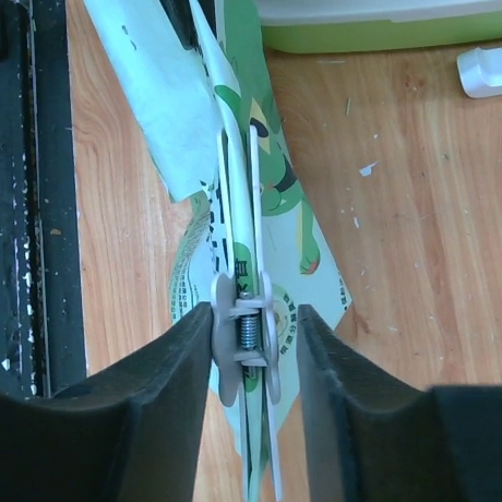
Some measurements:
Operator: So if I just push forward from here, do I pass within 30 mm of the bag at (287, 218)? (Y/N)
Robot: Y.
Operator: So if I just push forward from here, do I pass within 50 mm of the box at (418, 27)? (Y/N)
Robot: N.
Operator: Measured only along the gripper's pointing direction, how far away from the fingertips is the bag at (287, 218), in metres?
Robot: About 0.055 m.
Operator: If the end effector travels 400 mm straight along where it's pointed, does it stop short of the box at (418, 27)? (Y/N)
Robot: N.
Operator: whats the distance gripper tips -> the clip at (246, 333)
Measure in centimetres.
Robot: About 0.7 cm.
